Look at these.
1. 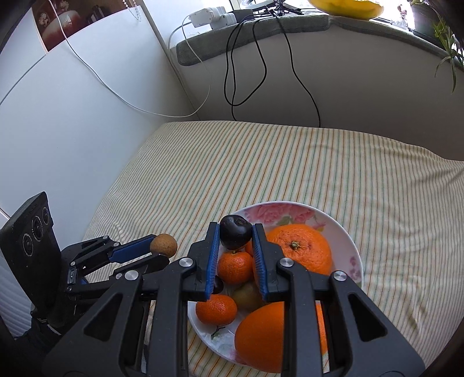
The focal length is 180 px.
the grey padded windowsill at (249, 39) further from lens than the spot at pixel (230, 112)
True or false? False
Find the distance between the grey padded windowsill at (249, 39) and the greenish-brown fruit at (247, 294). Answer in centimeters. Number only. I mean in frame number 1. 45
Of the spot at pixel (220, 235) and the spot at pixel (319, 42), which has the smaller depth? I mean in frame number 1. spot at pixel (220, 235)
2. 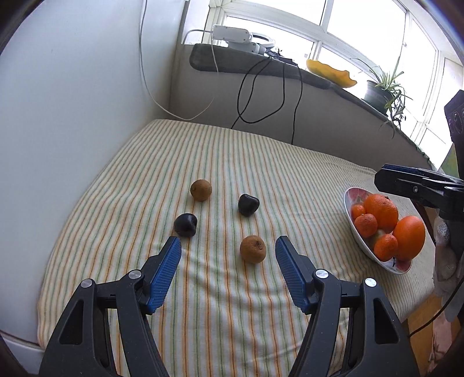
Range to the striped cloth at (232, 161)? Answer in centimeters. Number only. 29
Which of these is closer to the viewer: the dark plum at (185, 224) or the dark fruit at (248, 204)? dark plum
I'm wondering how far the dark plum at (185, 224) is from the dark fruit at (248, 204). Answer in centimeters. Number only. 8
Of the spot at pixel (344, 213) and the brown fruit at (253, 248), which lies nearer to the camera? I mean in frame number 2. brown fruit at (253, 248)
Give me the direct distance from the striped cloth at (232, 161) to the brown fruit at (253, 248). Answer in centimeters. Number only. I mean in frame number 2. 17
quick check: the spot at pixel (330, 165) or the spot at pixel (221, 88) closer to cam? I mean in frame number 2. spot at pixel (330, 165)
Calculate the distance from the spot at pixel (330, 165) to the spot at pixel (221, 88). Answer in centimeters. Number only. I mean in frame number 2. 35
